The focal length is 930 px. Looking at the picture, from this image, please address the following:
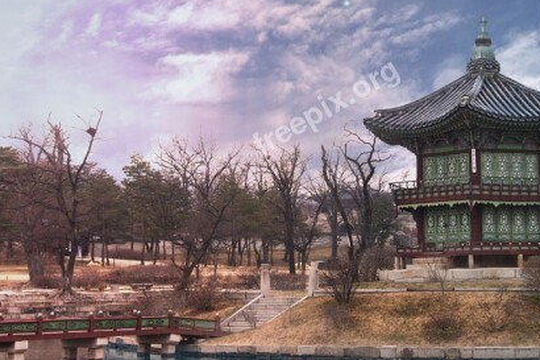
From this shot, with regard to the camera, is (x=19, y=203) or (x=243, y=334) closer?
(x=243, y=334)

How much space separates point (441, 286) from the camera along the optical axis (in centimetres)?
4632

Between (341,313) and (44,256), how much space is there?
4300cm

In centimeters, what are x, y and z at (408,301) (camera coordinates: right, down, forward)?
(681, 594, 4513)

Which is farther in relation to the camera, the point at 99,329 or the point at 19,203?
the point at 19,203

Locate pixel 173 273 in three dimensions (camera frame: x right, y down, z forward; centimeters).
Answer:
(-744, 724, 7319)

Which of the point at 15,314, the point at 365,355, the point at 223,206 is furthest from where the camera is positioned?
the point at 223,206

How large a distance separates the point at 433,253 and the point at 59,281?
96.1ft

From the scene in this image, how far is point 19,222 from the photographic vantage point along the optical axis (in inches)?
2969

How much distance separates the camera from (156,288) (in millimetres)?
67354

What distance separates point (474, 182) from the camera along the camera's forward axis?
172 feet

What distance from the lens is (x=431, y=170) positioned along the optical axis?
55899 millimetres

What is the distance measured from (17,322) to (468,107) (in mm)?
26211

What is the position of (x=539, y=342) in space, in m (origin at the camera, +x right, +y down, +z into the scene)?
(11.95, 7.21, 40.45)

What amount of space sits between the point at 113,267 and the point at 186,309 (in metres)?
28.6

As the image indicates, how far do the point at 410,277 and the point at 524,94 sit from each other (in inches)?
595

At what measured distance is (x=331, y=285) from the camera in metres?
47.2

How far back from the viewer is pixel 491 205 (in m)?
52.1

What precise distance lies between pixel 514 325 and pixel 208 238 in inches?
1238

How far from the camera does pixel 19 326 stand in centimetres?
4189

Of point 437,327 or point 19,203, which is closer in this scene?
point 437,327

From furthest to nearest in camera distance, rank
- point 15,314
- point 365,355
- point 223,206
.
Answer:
point 223,206 → point 15,314 → point 365,355

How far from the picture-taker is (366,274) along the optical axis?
56.4m
